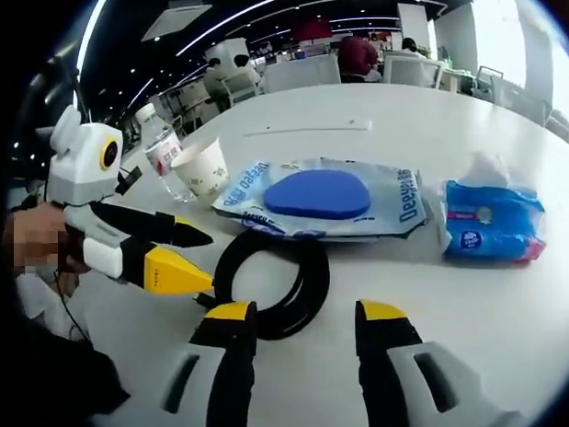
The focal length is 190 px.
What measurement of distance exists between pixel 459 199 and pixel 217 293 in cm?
24.3

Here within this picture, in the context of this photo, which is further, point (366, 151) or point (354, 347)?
point (366, 151)

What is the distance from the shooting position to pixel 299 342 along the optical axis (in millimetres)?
129

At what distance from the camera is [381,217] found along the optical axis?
170 mm

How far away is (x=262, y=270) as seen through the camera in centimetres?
18.8

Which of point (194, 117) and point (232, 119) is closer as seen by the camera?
point (232, 119)

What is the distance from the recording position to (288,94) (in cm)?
83.8

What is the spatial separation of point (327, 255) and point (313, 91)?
856 millimetres

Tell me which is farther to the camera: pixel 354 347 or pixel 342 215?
pixel 342 215

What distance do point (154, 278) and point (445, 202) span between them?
9.38 inches

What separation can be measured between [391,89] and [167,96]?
17.654 feet

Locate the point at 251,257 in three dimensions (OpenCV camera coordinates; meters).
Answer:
(-0.036, 0.046, 0.202)

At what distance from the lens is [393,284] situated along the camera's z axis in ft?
0.458

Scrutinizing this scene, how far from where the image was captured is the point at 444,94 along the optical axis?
544 mm

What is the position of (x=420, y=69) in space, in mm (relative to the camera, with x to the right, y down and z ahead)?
(827, -920, 736)

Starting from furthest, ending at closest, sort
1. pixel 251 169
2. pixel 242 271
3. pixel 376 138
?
pixel 376 138 → pixel 251 169 → pixel 242 271

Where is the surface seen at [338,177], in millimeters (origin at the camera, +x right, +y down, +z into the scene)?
(66, -45, 230)

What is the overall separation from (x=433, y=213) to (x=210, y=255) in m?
0.266

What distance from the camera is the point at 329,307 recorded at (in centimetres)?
14.4

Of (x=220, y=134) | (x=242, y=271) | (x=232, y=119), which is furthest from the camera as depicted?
(x=232, y=119)

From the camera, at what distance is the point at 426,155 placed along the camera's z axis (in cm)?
25.0

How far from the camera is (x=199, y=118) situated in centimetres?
373.7

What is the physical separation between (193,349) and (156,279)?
6.5 cm
